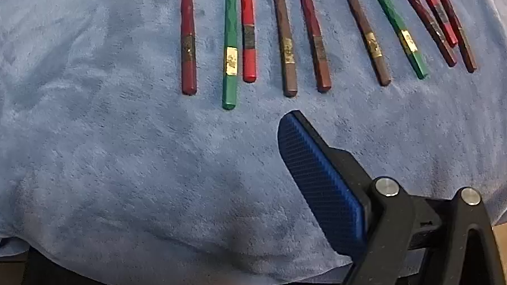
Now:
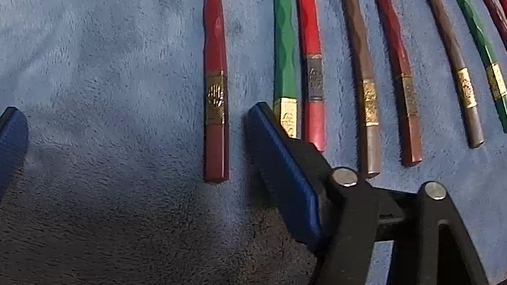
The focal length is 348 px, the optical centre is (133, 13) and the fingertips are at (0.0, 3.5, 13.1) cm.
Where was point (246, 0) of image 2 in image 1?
out of view
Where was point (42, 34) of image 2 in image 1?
[83, 20]
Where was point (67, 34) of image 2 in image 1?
[100, 18]
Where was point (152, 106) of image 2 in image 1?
[151, 55]
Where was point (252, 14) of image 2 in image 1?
[211, 5]
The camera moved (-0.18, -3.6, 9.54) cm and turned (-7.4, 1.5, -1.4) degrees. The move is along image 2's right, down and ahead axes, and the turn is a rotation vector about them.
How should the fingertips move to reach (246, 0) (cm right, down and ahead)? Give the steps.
In image 1: out of view, so can't triangulate
Depth ≈ 14.4 cm
Right of the camera = (x - centre x) * depth / focal length = (246 - 133) * 14.4 / 348 = 4.7 cm
Down from the camera = (y - centre y) * depth / focal length = (0 - 13) * 14.4 / 348 = -0.5 cm
From the fingertips = (right, down, depth) - fingertips = (4.7, -0.5, 14.4) - (0.0, 3.5, 13.1) = (4.7, -4.0, 1.3) cm
If I closed now, would that point be between the fingertips? no
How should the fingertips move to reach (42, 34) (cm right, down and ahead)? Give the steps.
In image 1: (83, 20)
Lens distortion: small
Without the rotation = (83, 20) rotated by (7.4, -1.5, 1.4) degrees = (74, -27)
Disparity in y = -27 - 34 = -61 px
Pixels from centre = -27 - 13 = -40 px
Depth = (focal length * move down - pixels from centre * move ahead) / disparity = (348 * (-3.6) - (-40) * 9.54) / (-61) = (-1252.8 - (-381.6)) / (-61) = -871.2 / (-61) = 14.3 cm
Right of the camera = (x - centre x) * depth / focal length = (42 - 133) * 14.3 / 348 = -3.7 cm
Down from the camera = (y - centre y) * depth / focal length = (34 - 13) * 14.3 / 348 = 0.9 cm
From the fingertips = (right, down, depth) - fingertips = (-3.7, 0.9, 14.3) - (0.0, 3.5, 13.1) = (-3.7, -2.6, 1.2) cm
If I closed now, would that point be between the fingertips? no
